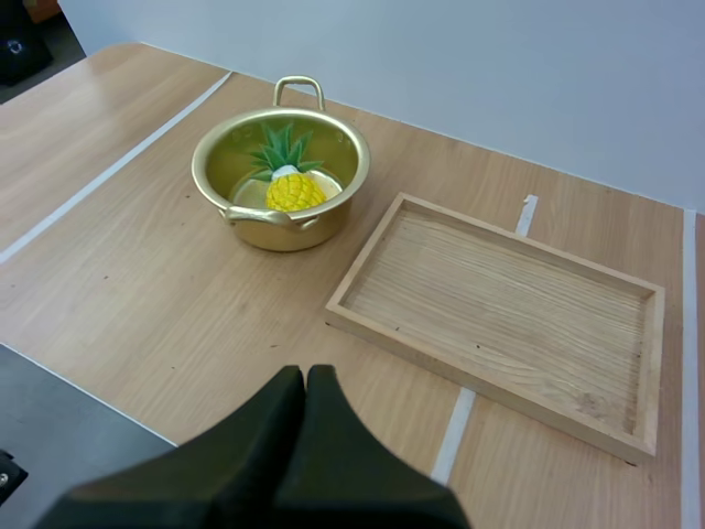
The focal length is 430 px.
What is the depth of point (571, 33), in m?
0.404
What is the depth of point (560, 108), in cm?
45.9
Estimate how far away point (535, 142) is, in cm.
49.9
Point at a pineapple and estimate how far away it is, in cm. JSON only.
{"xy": [292, 192], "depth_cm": 39.7}
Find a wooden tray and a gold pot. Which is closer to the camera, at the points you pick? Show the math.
Wooden tray: at (537, 327), depth ≈ 37.2 cm
Gold pot: at (221, 164), depth ≈ 43.7 cm
Compare the depths: 37.2 < 43.7
Closer: wooden tray
